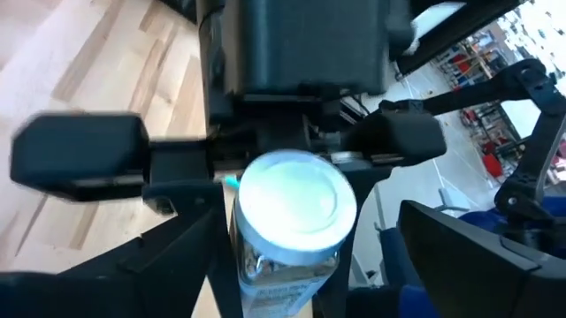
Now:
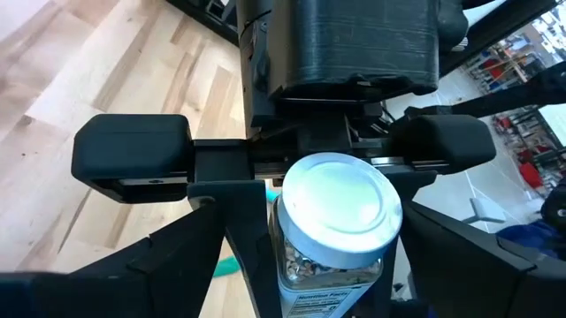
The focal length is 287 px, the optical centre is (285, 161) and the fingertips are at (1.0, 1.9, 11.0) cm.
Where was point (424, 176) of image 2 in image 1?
[378, 171]
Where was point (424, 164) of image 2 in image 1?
[382, 158]
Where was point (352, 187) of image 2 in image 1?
[307, 186]
